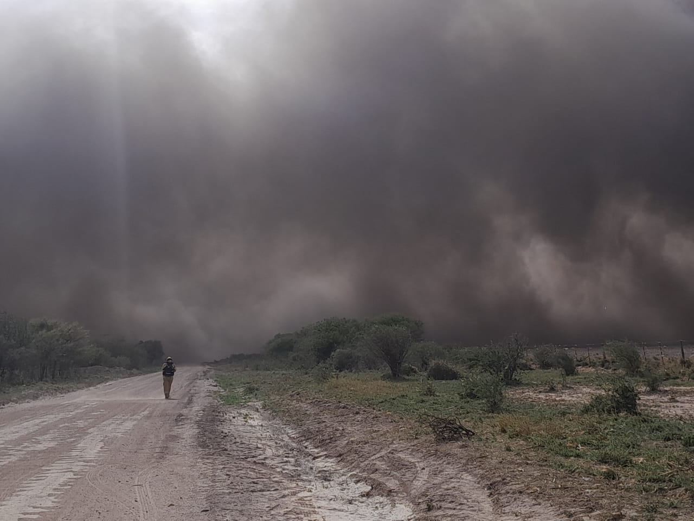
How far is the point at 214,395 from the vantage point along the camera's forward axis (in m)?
34.8

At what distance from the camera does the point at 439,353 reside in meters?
61.9

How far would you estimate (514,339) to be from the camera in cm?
3641

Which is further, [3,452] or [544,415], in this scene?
[544,415]

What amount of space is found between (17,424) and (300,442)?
10.6m

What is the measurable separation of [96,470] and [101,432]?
6617 mm

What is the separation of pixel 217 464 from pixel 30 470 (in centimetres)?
383

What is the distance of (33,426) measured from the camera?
61.6 ft

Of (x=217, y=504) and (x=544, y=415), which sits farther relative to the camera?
(x=544, y=415)

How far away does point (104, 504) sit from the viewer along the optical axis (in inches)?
348

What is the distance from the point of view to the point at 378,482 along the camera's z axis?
37.2 ft

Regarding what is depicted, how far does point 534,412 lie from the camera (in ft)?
62.1

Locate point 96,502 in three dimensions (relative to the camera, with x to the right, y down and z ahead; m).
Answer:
(-4.14, 4.01, 8.89)

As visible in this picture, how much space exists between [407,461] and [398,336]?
3476 centimetres

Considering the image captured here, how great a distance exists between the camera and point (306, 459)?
47.4 ft

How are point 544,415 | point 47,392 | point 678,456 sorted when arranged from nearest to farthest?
point 678,456, point 544,415, point 47,392

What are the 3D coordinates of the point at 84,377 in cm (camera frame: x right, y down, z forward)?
(-3465, 1541, 7088)

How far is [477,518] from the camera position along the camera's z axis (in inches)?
329

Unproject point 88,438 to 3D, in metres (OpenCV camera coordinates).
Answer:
(-7.63, 5.26, 15.86)

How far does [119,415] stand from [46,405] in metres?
8.88

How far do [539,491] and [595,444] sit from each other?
4.38 meters

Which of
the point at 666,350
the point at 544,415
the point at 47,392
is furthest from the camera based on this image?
the point at 666,350

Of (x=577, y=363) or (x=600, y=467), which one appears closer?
(x=600, y=467)
